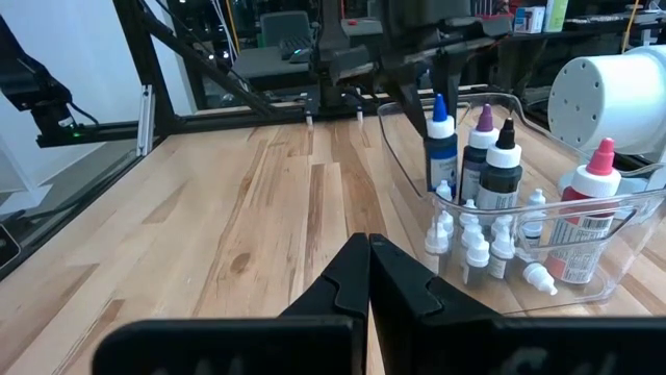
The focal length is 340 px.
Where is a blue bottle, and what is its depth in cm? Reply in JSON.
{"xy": [440, 144], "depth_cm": 33.8}
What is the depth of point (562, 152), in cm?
50.4
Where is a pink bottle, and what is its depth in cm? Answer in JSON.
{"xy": [569, 264], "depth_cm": 25.9}
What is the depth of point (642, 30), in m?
2.756
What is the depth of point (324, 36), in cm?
62.5
